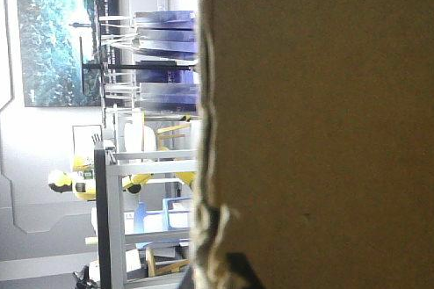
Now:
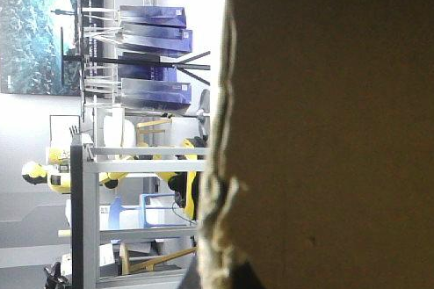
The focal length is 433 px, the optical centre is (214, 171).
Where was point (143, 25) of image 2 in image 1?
[159, 29]
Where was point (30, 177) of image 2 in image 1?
[56, 185]
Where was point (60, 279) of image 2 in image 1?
[89, 283]
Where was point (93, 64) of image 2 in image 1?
[112, 71]
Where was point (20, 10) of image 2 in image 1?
[40, 25]
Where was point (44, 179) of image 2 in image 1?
[69, 187]
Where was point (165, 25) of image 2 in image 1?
[180, 29]
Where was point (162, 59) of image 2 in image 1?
[178, 62]
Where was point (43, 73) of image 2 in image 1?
[64, 85]
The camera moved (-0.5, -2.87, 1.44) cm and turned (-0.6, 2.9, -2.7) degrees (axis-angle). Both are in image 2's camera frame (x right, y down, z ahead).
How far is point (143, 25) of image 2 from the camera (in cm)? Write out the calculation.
Match in image 1: (159, 29)
Lens distortion: small
With the camera's turn undone = (159, 29) rotated by (0.6, -2.9, 2.7) degrees = (143, 20)
Disparity in y = 20 - 25 = -5 px, too small to triangulate
Depth by eye ≈ 237.2 cm
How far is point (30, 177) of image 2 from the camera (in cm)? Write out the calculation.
Match in image 1: (56, 185)
Lens distortion: small
With the camera's turn undone = (56, 185) rotated by (0.6, -2.9, 2.7) degrees = (30, 173)
Disparity in y = 173 - 177 = -4 px, too small to triangulate
Depth by eye ≈ 345.1 cm
